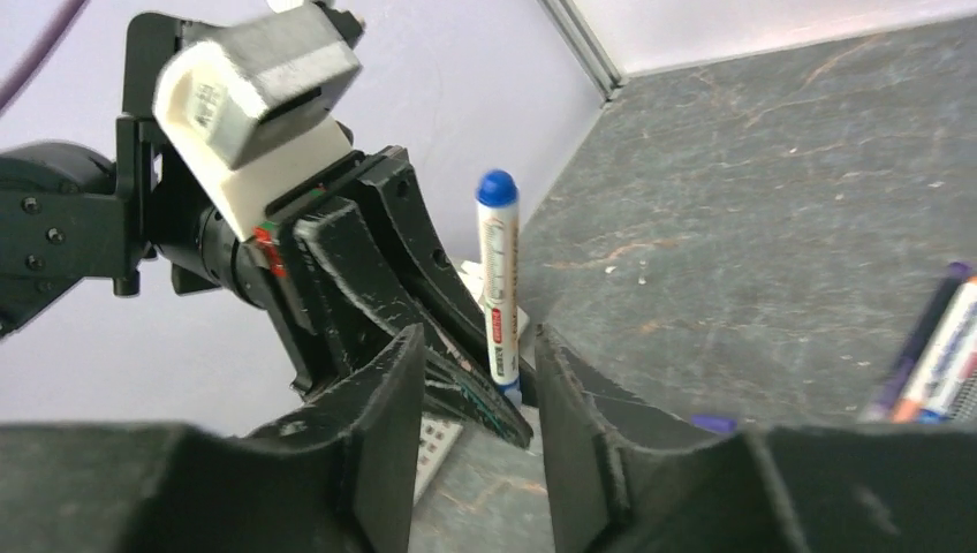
Still short of the white pen at x=497, y=195 after the jaws advance 0.93 centimetres straight ahead? Write 1 for yes and 0 for no. -> 1
Q: lateral offset of the white pen at x=497, y=195 from the end effector's fingertips. -> I'd say 0.5 centimetres right.
